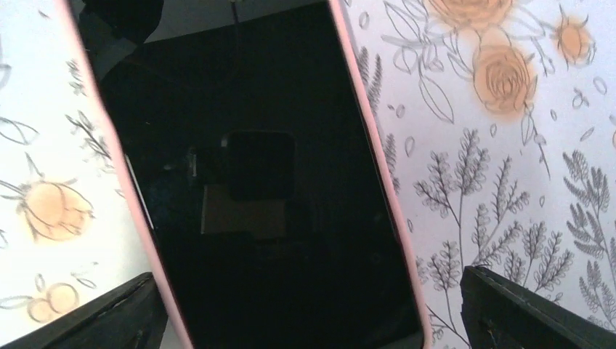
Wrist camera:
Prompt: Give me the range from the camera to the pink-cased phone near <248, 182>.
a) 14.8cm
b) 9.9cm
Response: b

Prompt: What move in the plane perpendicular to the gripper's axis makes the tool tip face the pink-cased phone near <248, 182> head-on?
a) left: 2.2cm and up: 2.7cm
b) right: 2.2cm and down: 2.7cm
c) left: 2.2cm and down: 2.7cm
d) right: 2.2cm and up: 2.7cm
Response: a

